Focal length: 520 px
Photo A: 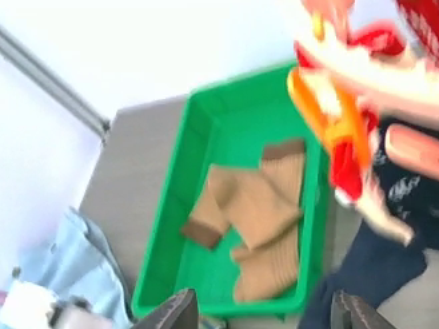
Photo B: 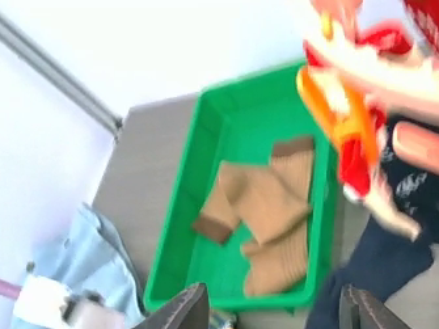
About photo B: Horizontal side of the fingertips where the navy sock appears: right
